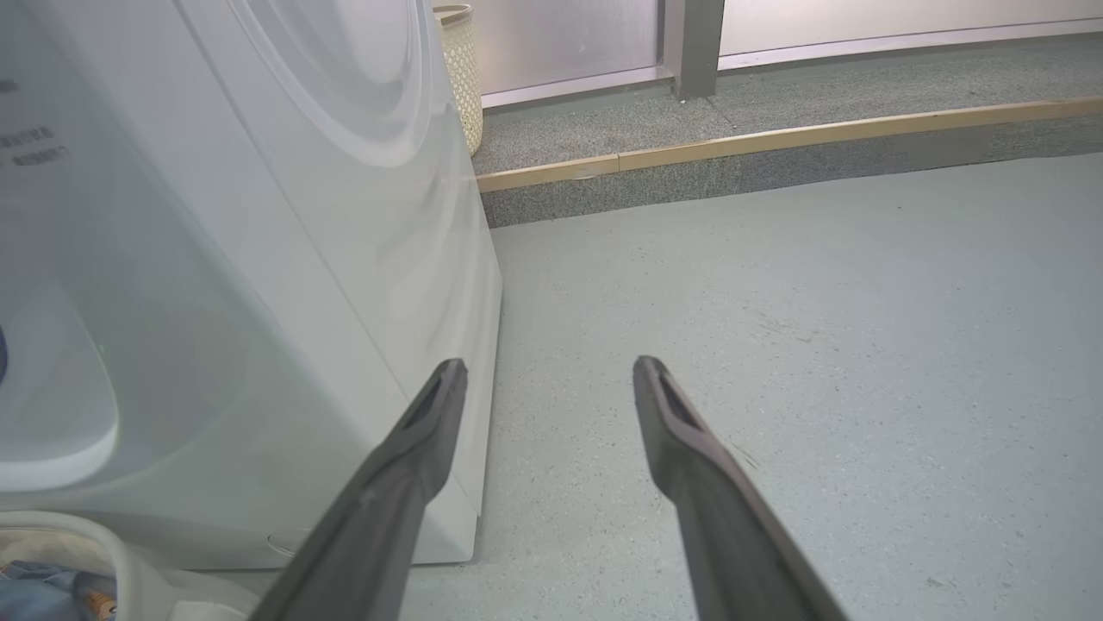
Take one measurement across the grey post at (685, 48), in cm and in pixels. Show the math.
Physical size ≈ 13.2 cm
Edges: (661, 48), (718, 50)
Size in pixels = √((718 − 661)² + (50 − 48)²) = 57 px
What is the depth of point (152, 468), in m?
0.260
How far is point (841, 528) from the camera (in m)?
0.419
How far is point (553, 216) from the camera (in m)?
0.908
